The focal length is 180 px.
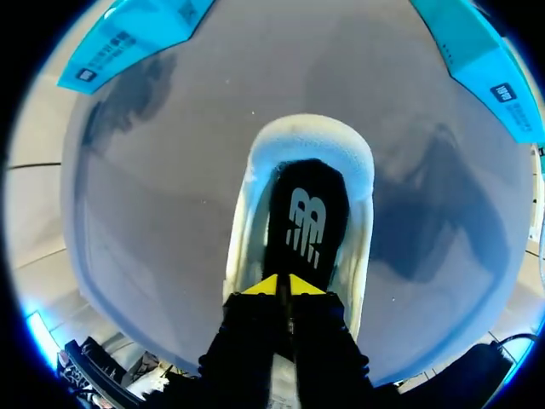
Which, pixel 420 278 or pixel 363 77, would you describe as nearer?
pixel 363 77

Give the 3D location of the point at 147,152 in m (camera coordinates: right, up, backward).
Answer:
(-0.174, 0.073, -0.171)

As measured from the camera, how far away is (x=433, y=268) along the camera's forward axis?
168 mm

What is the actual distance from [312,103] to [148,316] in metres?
0.412

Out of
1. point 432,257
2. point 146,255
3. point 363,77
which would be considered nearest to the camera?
point 363,77

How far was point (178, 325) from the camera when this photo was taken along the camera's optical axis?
206mm

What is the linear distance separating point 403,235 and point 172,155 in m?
0.274

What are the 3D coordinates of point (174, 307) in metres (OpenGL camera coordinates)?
(-0.162, -0.144, -0.199)

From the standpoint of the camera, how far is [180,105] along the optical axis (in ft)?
0.527

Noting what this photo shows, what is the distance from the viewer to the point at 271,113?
0.158 meters

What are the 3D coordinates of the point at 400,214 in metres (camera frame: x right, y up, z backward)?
(0.124, -0.005, -0.163)

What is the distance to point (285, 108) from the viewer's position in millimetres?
156

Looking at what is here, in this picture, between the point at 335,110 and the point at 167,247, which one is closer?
the point at 335,110

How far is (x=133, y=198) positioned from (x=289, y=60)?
0.262m

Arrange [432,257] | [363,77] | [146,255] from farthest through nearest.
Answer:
[146,255]
[432,257]
[363,77]

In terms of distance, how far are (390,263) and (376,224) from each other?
2.07 inches

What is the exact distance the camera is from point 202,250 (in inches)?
7.16

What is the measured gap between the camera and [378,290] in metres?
0.176

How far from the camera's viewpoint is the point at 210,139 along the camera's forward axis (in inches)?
6.49

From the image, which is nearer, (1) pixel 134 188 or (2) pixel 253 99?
(2) pixel 253 99

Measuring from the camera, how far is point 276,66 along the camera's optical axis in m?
0.149

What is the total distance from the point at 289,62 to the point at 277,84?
0.035m

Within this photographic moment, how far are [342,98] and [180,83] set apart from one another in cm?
19.8
